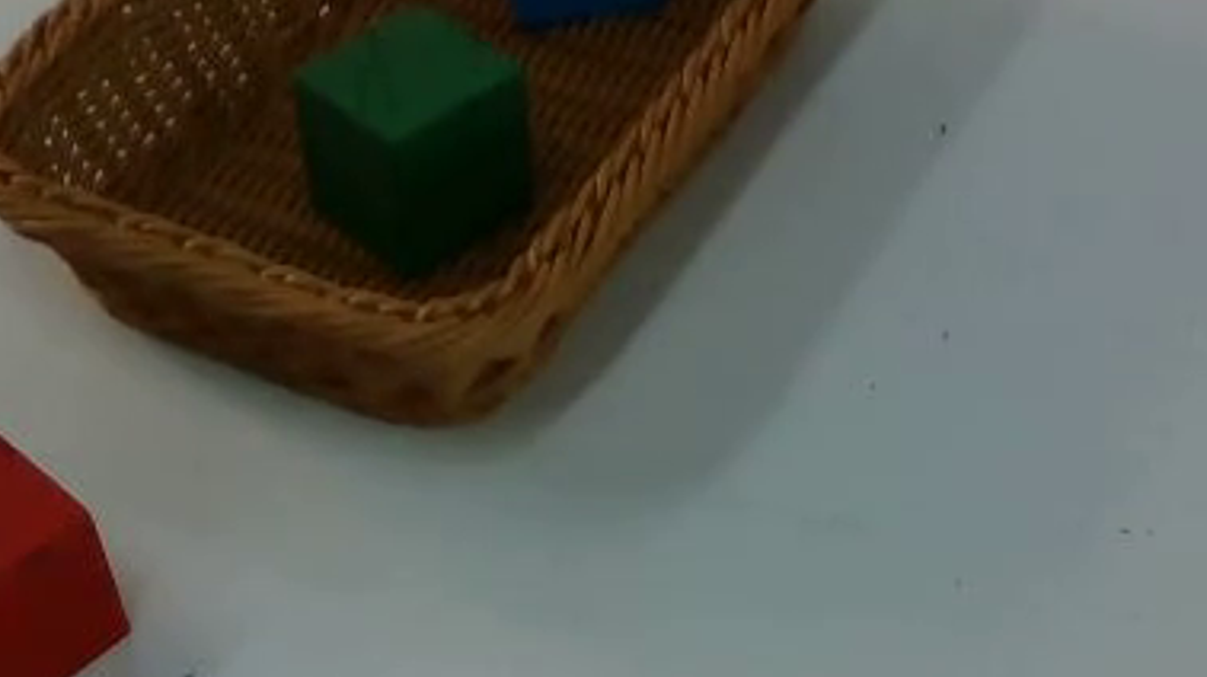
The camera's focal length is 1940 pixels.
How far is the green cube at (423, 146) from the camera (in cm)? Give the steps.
Real size ≈ 6.8 cm
Endpoints: (353, 38), (482, 236)
Size in the image = √((482 - 353)² + (236 - 38)²) = 236 px
Distance = focal length · real size / size in the image = 1940 · 6.8 / 236 = 55.9 cm
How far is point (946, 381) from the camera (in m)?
0.542
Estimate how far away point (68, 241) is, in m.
0.526
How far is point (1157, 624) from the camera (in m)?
0.482
